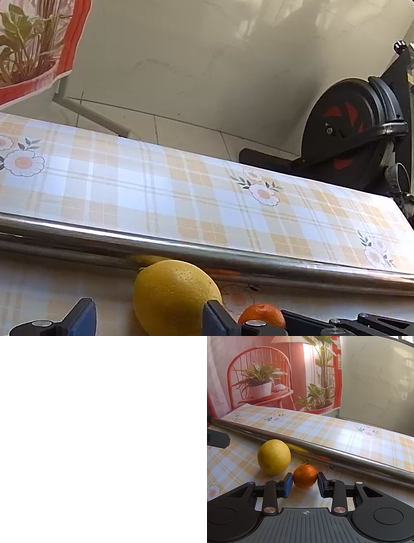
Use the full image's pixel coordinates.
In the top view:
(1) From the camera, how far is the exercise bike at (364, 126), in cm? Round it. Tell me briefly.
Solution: The camera is separated from the exercise bike at (364, 126) by 117 cm.
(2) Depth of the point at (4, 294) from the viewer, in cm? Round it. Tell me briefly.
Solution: The distance from the camera to the point at (4, 294) is 21 cm.
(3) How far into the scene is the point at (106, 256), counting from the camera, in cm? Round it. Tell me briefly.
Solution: The point at (106, 256) appears at a camera distance of 25 cm.
